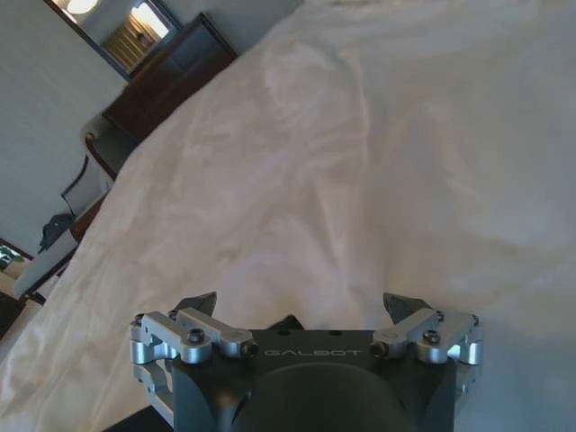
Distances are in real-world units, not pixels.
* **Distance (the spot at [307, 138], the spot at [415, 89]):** 0.14 m
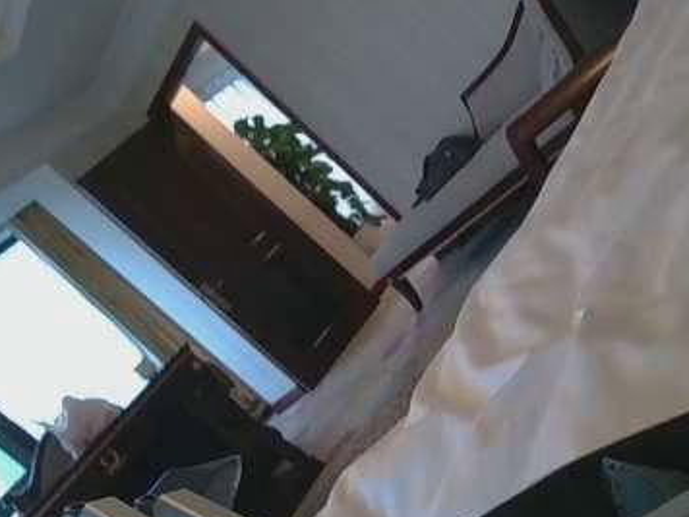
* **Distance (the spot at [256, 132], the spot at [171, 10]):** 1.12 m
